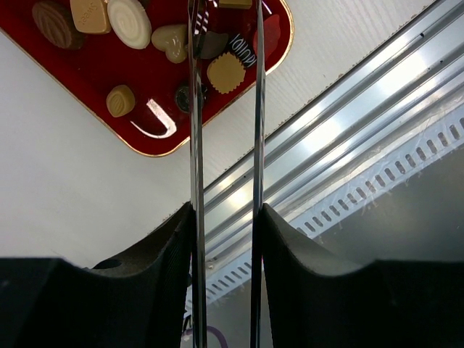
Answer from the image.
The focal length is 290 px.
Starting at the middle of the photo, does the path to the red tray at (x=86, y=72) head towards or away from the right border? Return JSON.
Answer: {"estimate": "away from"}
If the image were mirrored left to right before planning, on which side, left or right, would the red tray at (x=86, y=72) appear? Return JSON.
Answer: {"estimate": "right"}
